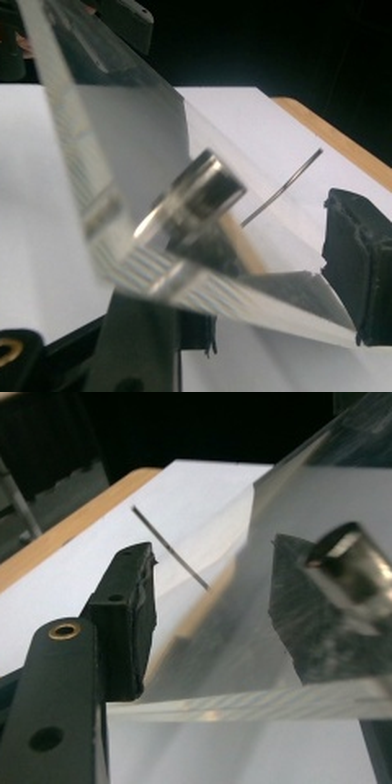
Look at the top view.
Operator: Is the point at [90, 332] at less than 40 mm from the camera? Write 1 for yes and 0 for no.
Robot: 0
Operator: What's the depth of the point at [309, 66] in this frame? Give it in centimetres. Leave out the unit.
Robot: 135.5
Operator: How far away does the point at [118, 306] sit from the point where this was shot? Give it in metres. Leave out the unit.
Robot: 0.064
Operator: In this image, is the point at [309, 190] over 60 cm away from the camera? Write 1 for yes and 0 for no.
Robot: 0
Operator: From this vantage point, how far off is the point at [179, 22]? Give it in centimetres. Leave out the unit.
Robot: 103.3
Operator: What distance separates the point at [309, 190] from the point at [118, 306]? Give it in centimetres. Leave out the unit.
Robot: 39.9
